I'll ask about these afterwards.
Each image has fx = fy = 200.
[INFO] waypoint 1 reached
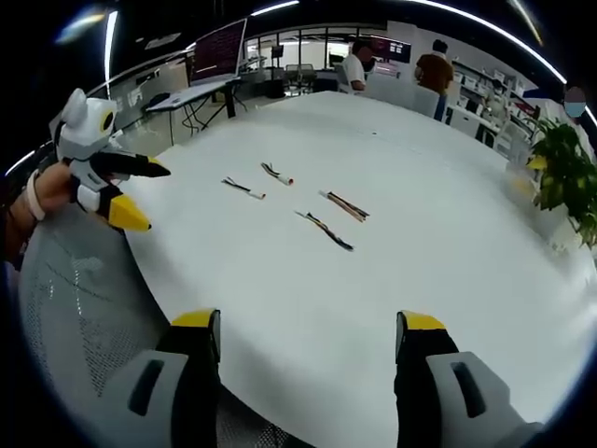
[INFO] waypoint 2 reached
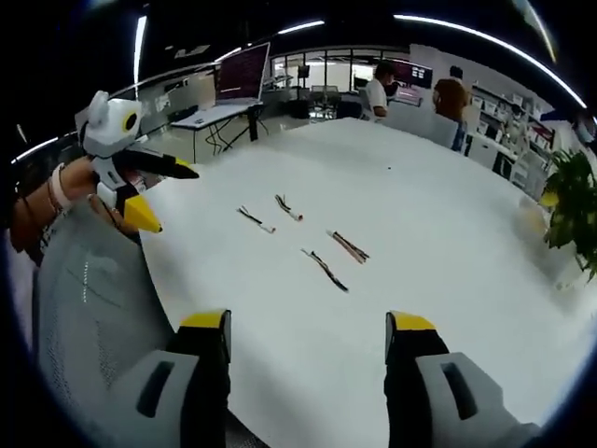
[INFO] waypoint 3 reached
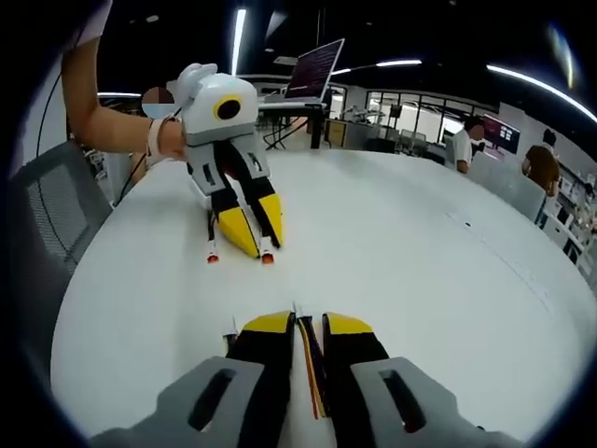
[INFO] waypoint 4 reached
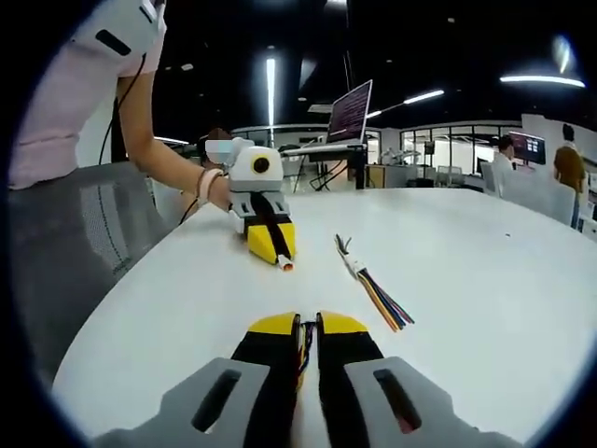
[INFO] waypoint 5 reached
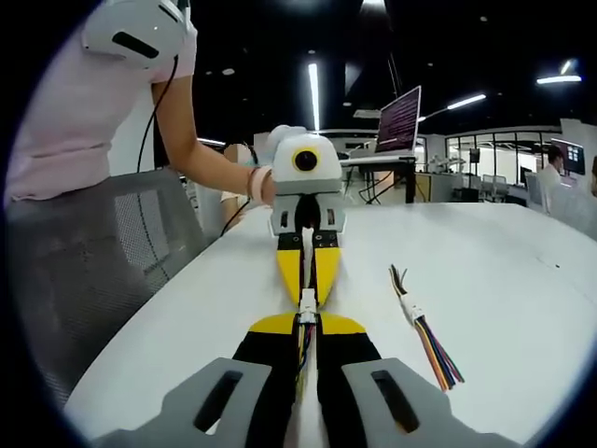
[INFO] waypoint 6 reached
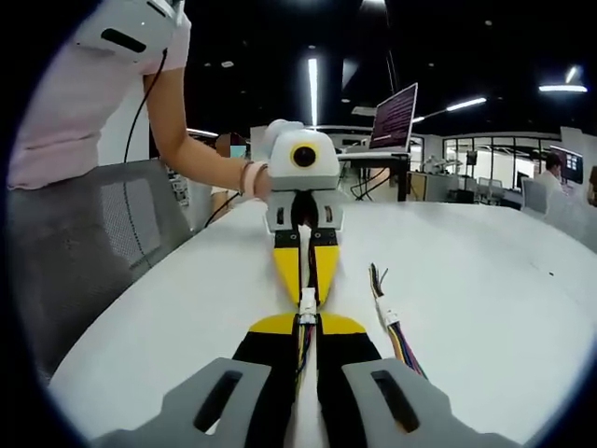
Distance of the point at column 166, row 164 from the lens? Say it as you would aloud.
twelve inches
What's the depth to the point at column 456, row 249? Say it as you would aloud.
nine inches
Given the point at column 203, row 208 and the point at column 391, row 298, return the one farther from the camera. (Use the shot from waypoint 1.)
the point at column 203, row 208
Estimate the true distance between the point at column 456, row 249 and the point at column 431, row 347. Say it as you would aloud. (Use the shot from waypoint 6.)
eight inches
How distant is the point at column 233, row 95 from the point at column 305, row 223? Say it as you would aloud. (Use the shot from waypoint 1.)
thirty-two inches
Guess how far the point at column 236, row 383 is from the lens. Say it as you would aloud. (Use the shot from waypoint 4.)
two inches
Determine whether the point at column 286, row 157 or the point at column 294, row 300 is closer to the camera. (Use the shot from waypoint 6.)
the point at column 294, row 300
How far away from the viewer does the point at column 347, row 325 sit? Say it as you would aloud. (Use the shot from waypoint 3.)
four inches
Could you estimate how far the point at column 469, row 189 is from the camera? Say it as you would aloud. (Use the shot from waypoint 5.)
one hundred thirty-eight inches
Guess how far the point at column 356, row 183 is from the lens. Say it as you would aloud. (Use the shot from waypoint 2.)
seventeen inches
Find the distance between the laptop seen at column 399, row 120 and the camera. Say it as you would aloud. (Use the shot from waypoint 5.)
twenty-two inches
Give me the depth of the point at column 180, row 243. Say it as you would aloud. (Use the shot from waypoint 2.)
twelve inches
